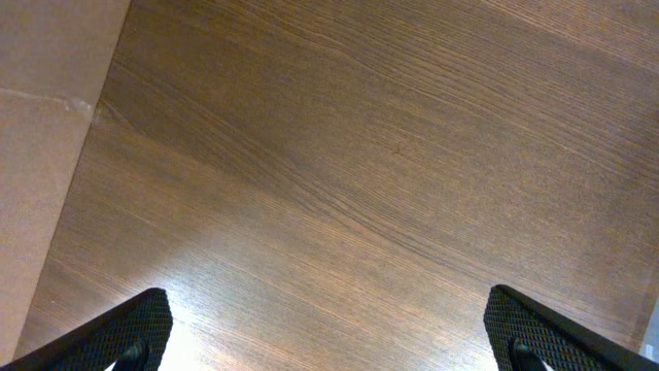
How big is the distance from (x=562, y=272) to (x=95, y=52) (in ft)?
1.95

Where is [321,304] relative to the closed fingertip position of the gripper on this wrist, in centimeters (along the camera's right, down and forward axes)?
(-0.9, 10.5, 29.6)

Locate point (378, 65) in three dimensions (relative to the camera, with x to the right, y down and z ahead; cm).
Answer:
(5.2, -13.2, 36.4)

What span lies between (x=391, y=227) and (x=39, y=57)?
47.6 cm

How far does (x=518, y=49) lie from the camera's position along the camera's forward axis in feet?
1.13

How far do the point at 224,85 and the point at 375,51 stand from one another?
17.5 cm

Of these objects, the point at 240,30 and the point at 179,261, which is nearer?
the point at 240,30

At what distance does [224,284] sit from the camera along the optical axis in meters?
0.40

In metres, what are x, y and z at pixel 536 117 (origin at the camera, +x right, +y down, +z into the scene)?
(0.216, -0.072, 0.348)

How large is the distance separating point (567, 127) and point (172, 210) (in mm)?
453

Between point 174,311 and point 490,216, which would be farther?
point 174,311

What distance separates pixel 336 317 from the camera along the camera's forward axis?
0.39 meters

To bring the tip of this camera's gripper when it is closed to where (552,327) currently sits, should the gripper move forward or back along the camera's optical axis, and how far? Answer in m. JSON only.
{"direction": "back", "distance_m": 0.026}

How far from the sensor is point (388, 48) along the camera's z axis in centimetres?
36.1

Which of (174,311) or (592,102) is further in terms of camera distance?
(174,311)

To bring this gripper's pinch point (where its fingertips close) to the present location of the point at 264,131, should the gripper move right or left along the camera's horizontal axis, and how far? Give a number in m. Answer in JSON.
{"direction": "left", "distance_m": 0.075}

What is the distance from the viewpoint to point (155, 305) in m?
0.09

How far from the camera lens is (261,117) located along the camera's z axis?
0.38m

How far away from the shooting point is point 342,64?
14.51 inches

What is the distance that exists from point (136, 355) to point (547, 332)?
3.74 inches

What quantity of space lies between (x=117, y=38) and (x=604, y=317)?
637 millimetres

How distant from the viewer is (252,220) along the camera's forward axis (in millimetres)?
394

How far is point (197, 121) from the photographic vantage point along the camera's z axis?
1.291ft

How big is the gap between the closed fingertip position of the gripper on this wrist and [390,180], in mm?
287

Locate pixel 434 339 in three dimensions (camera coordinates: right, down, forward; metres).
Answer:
(0.118, 0.174, 0.379)
